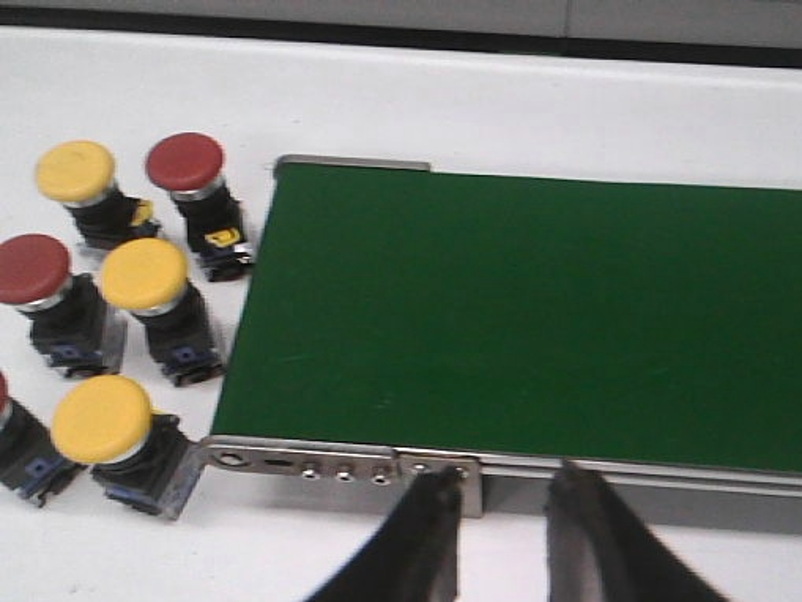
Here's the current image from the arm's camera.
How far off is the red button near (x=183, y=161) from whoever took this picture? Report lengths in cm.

It's roughly 38.2 cm from the lens.

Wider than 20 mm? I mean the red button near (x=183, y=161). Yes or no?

Yes.

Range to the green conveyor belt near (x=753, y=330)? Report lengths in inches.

Somewhere near 13.6 in.

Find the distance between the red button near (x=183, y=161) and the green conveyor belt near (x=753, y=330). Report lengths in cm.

Approximately 28.2 cm.

